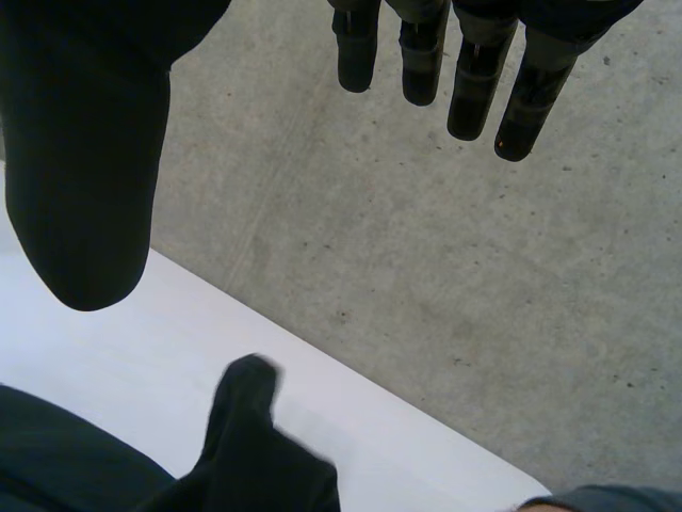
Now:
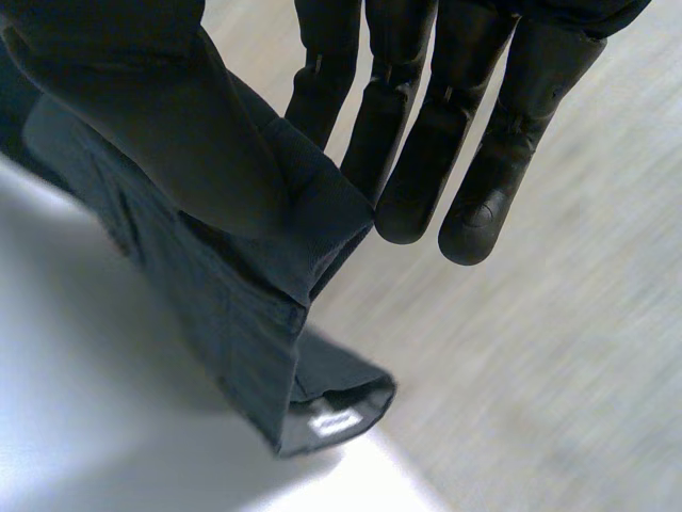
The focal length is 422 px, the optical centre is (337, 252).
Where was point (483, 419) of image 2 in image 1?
[402, 323]
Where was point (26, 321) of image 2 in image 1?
[30, 377]
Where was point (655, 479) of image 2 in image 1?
[524, 326]
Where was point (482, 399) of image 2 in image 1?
[397, 309]
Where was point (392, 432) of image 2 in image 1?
[341, 353]
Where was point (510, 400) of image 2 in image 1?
[418, 303]
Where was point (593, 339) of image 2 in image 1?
[463, 241]
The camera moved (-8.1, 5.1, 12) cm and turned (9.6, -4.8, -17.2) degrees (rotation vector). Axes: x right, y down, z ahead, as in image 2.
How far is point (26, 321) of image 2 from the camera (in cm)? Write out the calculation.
Same point in image 1: (30, 377)
Lens distortion: small
With the camera's turn undone = (30, 377) rotated by (-9.6, 4.8, 17.2) degrees = (36, 354)
Shift in y = 354 - 321 = 33 px
Pixels from centre = 354 - 252 = 102 px
Depth = (focal length * move down - pixels from centre * move ahead) / shift = (422 * 5.1 - 102 * 12) / 33 = (2152.2 - 1224) / 33 = 928.2 / 33 = 28.1 cm
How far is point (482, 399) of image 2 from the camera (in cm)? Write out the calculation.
Same point in image 1: (397, 309)
Lens distortion: small
With the camera's turn undone = (397, 309) rotated by (-9.6, 4.8, 17.2) degrees = (405, 406)
Shift in x = 405 - 482 = -77 px
Pixels from centre = 405 - 337 = 68 px
Depth = (focal length * move right - pixels from centre * move ahead) / shift = (422 * (-8.1) - 68 * 12) / (-77) = (-3418.2 - 816) / (-77) = -4234.2 / (-77) = 55.0 cm
